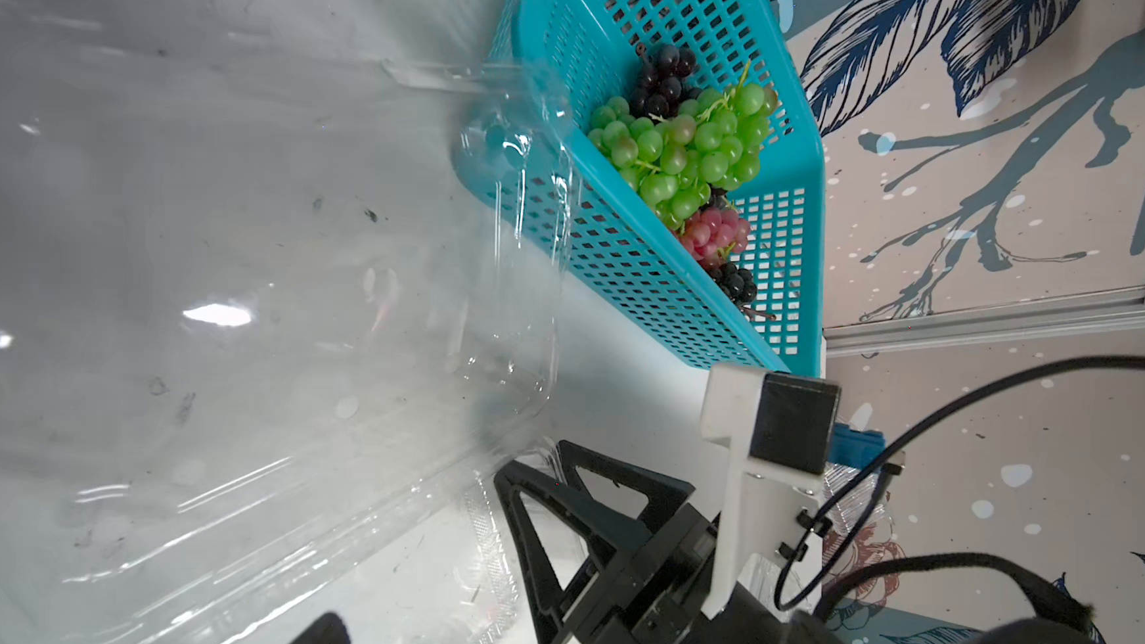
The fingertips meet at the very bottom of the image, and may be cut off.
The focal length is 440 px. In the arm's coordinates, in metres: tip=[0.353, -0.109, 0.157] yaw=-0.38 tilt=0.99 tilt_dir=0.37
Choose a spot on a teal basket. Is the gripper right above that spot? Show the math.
Teal basket: at (588, 34)
Going straight down, the gripper lands at: (317, 538)
Gap right in the image ≈ 0.166 m
Gap up in the image ≈ 0.331 m
Image right, in the arm's axes = (cos(yaw), sin(yaw)) = (cos(-0.38), sin(-0.38)) = (0.929, -0.371)
Image up, in the arm's axes = (-sin(yaw), cos(yaw)) = (0.371, 0.929)
Move = gap right × image right + gap up × image up = 0.166 × (0.929, -0.371) + 0.331 × (0.371, 0.929) = (0.277, 0.246) m
Target = tip + move = (0.353, -0.109) + (0.277, 0.246) = (0.630, 0.137) m
Distance to move = √(0.277² + 0.246²) = 0.370 m
Lined up (within 0.02 m)? 0.370 ≥ 0.02, so no
